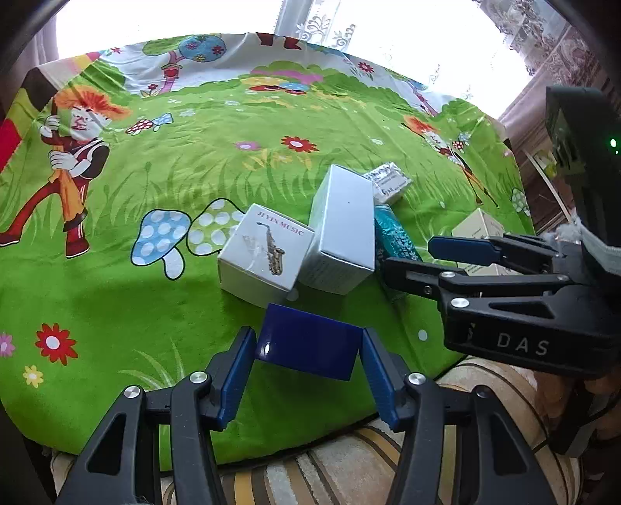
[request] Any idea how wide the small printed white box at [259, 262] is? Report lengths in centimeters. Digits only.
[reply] 3.9
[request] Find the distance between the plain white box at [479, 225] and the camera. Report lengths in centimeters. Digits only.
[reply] 19.7
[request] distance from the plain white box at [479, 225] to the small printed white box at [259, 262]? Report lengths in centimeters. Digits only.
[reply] 22.2
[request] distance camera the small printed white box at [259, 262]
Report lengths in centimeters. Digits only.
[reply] 11.6
